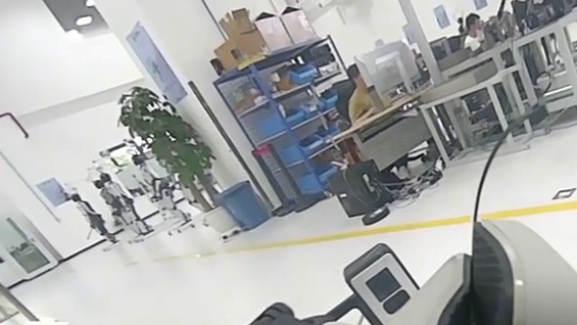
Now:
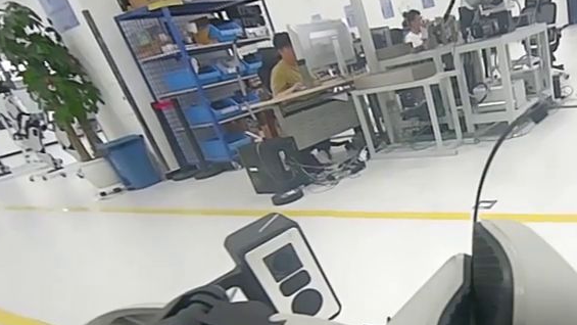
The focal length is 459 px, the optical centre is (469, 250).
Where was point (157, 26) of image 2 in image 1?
[247, 82]
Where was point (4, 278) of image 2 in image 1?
[162, 318]
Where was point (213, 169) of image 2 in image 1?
[310, 200]
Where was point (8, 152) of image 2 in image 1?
[149, 213]
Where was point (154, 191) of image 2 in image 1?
[264, 229]
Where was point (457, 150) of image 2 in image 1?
[528, 144]
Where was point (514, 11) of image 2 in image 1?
out of view
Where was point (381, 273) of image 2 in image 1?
hidden
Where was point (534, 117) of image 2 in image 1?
out of view
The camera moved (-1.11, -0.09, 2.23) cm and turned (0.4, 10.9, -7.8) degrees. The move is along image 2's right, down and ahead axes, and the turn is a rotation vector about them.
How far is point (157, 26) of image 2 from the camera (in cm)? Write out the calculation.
In image 1: (247, 82)
Lens distortion: small
Corrected for the turn = (247, 82) rotated by (-0.4, -10.9, 7.8) degrees = (157, 28)
Shift in y = 28 − 26 = 2 px, too small to triangulate
Depth by eye ≈ 422.0 cm
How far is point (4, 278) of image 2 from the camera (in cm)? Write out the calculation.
In image 1: (162, 318)
Lens distortion: small
Corrected for the turn = (162, 318) rotated by (-0.4, -10.9, 7.8) degrees = (7, 277)
Shift in x = 7 − 4 = 3 px, too small to triangulate
Depth by eye ≈ 315.7 cm
